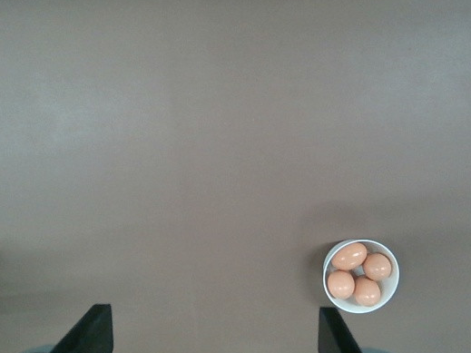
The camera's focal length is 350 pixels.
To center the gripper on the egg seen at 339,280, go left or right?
Right
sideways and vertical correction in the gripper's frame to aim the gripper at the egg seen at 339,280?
Right by 16.3 cm, then down by 12.5 cm
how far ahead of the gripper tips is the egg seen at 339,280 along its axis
35.4 cm
